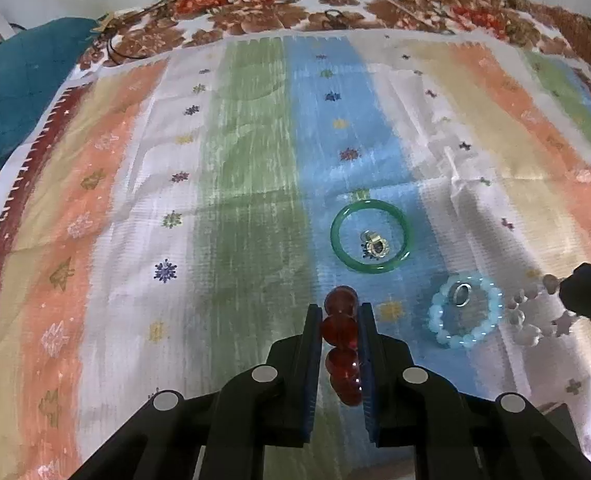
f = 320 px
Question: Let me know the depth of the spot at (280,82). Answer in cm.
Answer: 41.9

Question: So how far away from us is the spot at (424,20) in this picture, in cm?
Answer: 54.5

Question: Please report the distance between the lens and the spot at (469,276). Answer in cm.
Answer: 24.3

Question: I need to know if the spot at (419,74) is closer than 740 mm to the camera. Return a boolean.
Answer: True

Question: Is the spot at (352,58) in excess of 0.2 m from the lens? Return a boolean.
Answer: True

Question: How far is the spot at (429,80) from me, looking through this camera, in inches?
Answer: 16.3

